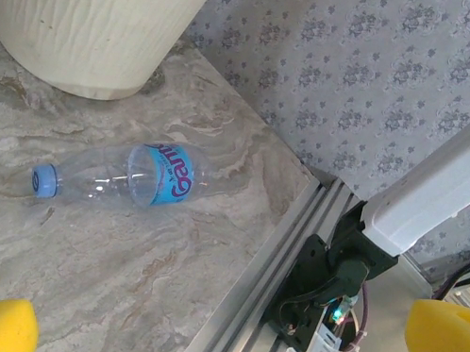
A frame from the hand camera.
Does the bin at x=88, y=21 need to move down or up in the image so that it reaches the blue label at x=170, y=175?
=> down
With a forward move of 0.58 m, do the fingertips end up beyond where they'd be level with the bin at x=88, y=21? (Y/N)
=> Y
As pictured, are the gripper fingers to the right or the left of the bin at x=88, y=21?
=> right
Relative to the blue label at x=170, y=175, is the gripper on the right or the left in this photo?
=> right
